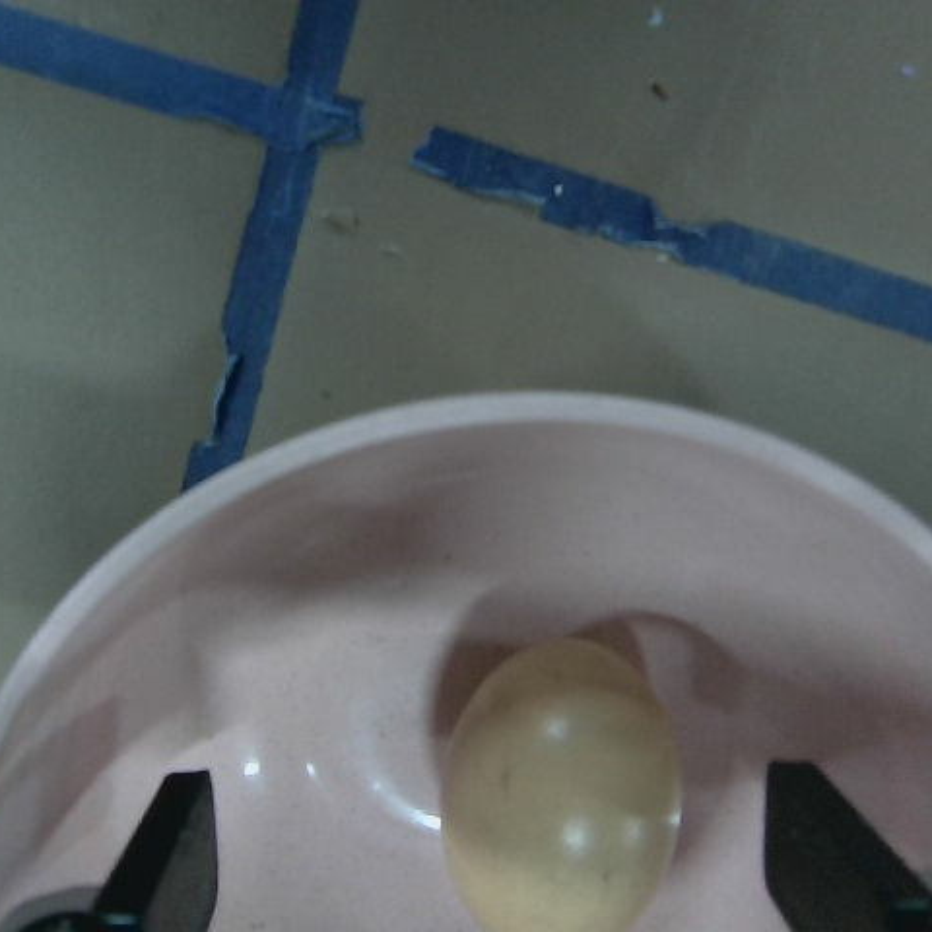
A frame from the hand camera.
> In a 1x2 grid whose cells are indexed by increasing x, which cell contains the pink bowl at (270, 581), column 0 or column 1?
column 0
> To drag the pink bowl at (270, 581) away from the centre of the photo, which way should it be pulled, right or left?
left
